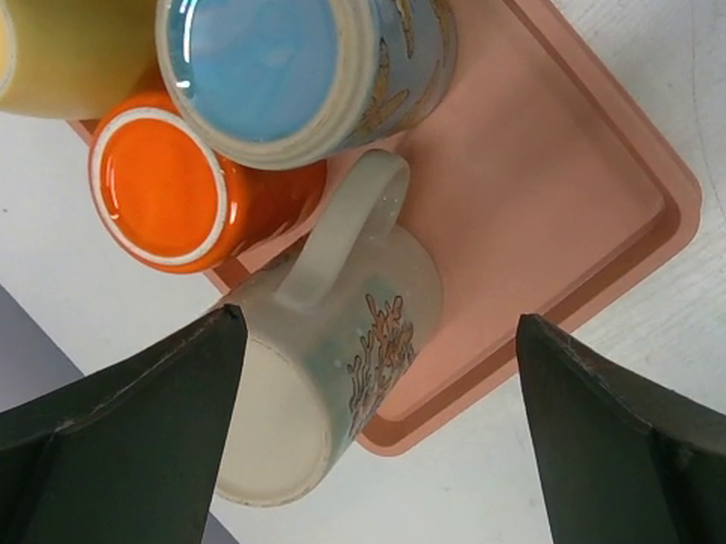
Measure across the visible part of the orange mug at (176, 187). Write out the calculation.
Actual size ~ 9.2 cm
Endpoints: (90, 149), (280, 233)
Size in the image = sqrt((280 - 90)**2 + (233 - 149)**2) = 208 px
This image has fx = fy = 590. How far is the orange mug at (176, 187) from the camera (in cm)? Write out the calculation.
Depth = focal length * actual size / size in the image = 590 * 9.2 / 208 = 26.1 cm
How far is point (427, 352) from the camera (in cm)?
33.9
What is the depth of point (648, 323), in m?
0.309
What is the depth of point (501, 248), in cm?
30.7
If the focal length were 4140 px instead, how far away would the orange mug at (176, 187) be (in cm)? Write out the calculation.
Depth = focal length * actual size / size in the image = 4140 * 9.2 / 208 = 183.1 cm
